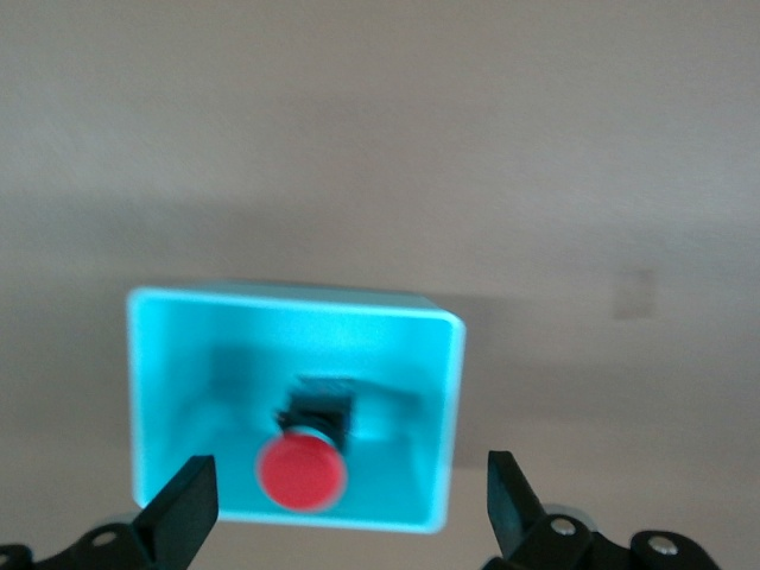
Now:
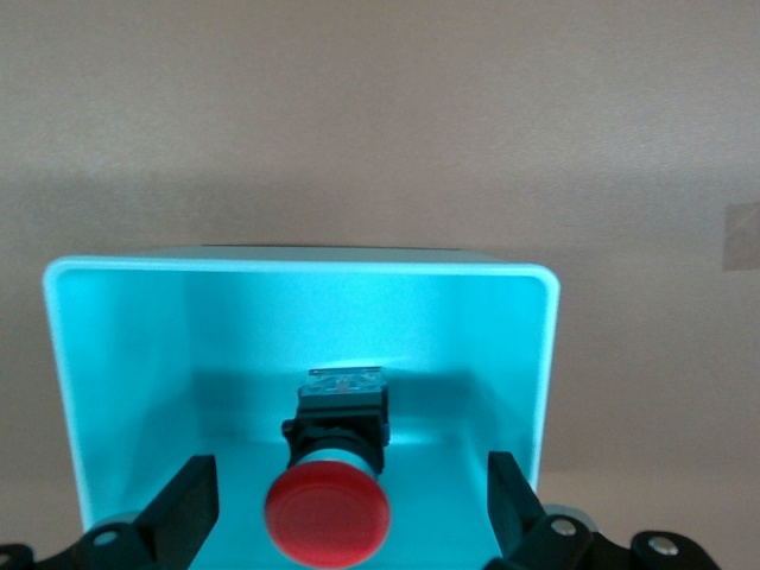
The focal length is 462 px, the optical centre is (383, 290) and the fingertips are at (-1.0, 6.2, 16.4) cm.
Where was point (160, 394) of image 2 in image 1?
[193, 390]
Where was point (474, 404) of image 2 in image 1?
[417, 411]
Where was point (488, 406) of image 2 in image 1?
[424, 413]
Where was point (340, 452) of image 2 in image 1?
[314, 432]
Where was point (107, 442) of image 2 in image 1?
[156, 419]
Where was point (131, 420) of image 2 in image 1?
[172, 407]
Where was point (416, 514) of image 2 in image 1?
[368, 486]
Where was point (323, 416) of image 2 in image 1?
[305, 409]
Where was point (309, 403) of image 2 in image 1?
[297, 400]
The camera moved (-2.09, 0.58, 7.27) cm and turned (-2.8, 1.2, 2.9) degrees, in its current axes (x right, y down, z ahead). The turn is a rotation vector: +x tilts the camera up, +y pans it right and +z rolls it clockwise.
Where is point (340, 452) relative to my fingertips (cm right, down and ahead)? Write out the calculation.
Same point in image 1: (314, 432)
Lens distortion: small
With the camera's turn undone = (314, 432) rotated by (2.8, -1.2, -2.9) degrees = (312, 412)
Parallax in y = 412 − 452 = -40 px
Pixels from centre = 412 − 290 = 122 px
Depth = (focal length × move down − pixels from centre × move ahead) / parallax = (462 × 0.58 − 122 × 7.27) / (-40) = (267.96 − 886.94) / (-40) = -618.98 / (-40) = 15.5 cm
Right of the camera = (x − centre x) × depth / focal length = (340 − 383) × 15.5 / 462 = -1.4 cm
Down from the camera = (y − centre y) × depth / focal length = (452 − 290) × 15.5 / 462 = 5.4 cm
Offset = (right, down, depth) − fingertips = (-1.4, 5.4, 15.5) − (-1.0, 6.2, 16.4) = (-0.4, -0.8, -0.9) cm
If I closed now, would that point be between the fingertips? yes
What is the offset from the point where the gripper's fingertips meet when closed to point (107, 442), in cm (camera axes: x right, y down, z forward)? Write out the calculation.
Same point in image 1: (156, 419)
Lens distortion: small
With the camera's turn undone = (156, 419) rotated by (2.8, -1.2, -2.9) degrees = (153, 408)
Parallax in x = 153 − 107 = 46 px
Pixels from centre = 153 − 383 = -230 px
Depth = (focal length × move right − pixels from centre × move ahead) / parallax = (462 × (-2.09) − (-230) × 7.27) / 46 = (-965.58 − (-1672.1)) / 46 = 706.52 / 46 = 15.4 cm
Right of the camera ≈ -9.4 cm
Down from the camera ≈ 5.1 cm
Offset = (right, down, depth) − fingertips = (-9.4, 5.1, 15.4) − (-1.0, 6.2, 16.4) = (-8.4, -1.1, -1.0) cm
If I closed now, would that point be between the fingertips? no
